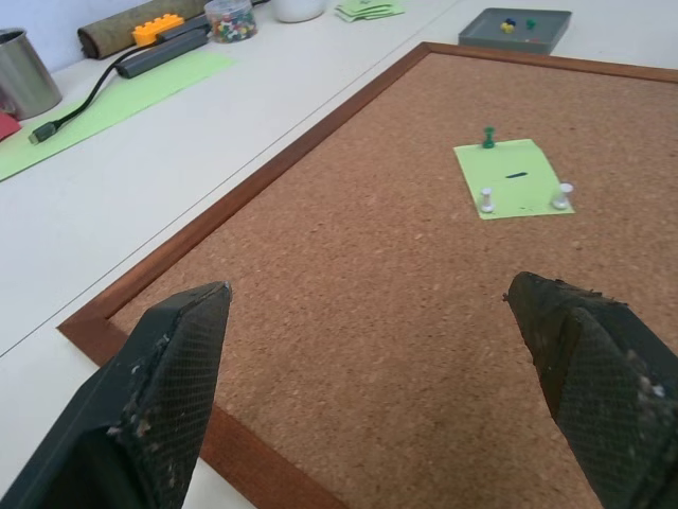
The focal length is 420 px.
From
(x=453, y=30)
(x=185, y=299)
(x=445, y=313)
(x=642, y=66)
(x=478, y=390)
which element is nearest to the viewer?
(x=185, y=299)

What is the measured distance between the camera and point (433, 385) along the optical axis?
0.164 metres

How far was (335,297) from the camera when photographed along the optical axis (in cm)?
20.1

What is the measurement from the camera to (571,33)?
425 millimetres

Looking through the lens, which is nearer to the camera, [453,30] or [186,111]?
[186,111]

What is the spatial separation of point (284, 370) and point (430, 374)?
60 millimetres

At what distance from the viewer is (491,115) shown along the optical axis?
30.3 centimetres

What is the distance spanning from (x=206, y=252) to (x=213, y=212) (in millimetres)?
33

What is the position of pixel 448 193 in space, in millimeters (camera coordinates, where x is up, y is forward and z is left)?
(37, 245, -65)

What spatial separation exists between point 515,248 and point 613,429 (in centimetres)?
15.3

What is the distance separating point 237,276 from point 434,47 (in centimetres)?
32.0

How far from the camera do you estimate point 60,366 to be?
7.78 inches

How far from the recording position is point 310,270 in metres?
0.214

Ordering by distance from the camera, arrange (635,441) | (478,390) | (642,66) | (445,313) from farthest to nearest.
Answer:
(642,66)
(445,313)
(478,390)
(635,441)

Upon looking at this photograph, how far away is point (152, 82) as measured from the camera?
1.509 feet

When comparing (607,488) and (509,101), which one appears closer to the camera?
(607,488)

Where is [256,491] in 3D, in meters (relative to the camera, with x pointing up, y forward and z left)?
(-0.081, 0.143, 0.028)

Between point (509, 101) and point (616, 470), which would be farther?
point (509, 101)

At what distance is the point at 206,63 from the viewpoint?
482 millimetres

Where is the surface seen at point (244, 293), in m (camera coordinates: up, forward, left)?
(-0.018, 0.209, 0.047)

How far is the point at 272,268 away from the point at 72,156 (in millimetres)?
260

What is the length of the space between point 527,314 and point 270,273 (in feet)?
0.478

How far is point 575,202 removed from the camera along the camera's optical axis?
228mm
